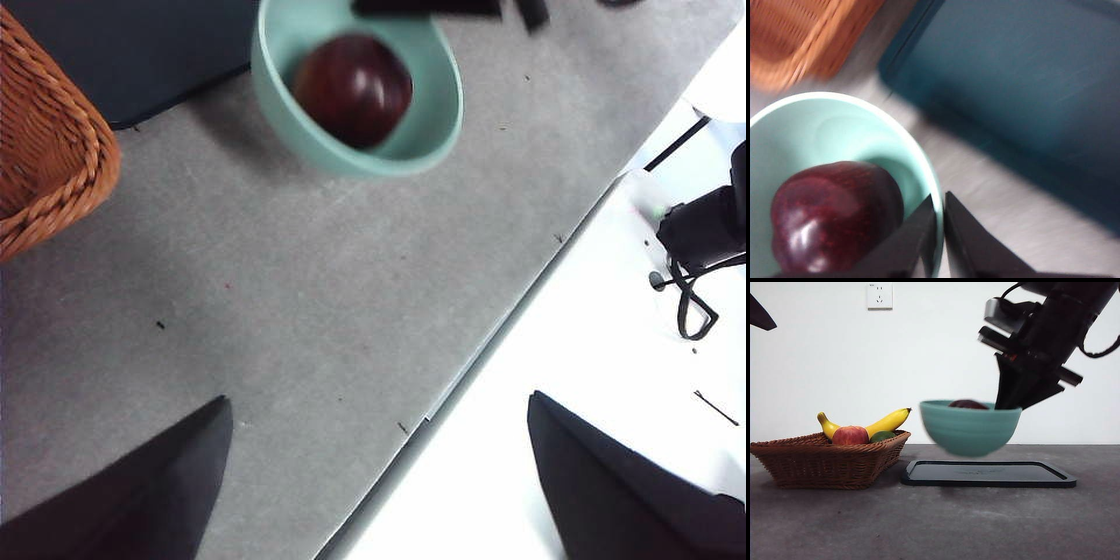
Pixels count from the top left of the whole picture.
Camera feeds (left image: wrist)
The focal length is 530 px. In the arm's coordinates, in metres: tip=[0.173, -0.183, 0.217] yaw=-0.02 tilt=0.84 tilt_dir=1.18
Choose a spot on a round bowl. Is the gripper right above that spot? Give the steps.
Round bowl: pixel (434, 123)
Going straight down, the gripper lands at: (250, 468)
Offset right in the picture: about 0.083 m
Offset up in the picture: about 0.203 m
Picture right, in the arm's axes = (cos(yaw), sin(yaw)) = (cos(-0.02), sin(-0.02)) = (1.000, -0.020)
Picture up, in the arm's axes = (-sin(yaw), cos(yaw)) = (0.020, 1.000)
Move = offset right * picture right + offset up * picture up = 0.083 * (1.000, -0.020) + 0.203 * (0.020, 1.000) = (0.087, 0.201) m
New position = tip + move = (0.173, -0.183) + (0.087, 0.201) = (0.260, 0.018) m
Distance to move = sqrt(0.087^2 + 0.201^2) = 0.219 m
Lined up (within 0.02 m)? 0.219 >= 0.02, so no
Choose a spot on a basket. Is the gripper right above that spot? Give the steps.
Basket: pixel (52, 153)
Going straight down, the gripper lands at: (250, 468)
Offset right in the picture: about -0.117 m
Offset up in the picture: about 0.140 m
Picture right, in the arm's axes = (cos(yaw), sin(yaw)) = (cos(-0.02), sin(-0.02)) = (1.000, -0.020)
Picture up, in the arm's axes = (-sin(yaw), cos(yaw)) = (0.020, 1.000)
Move = offset right * picture right + offset up * picture up = -0.117 * (1.000, -0.020) + 0.140 * (0.020, 1.000) = (-0.114, 0.142) m
New position = tip + move = (0.173, -0.183) + (-0.114, 0.142) = (0.059, -0.041) m
Distance to move = sqrt((-0.114)^2 + 0.142^2) = 0.182 m
Lined up (within 0.02 m)? 0.182 >= 0.02, so no
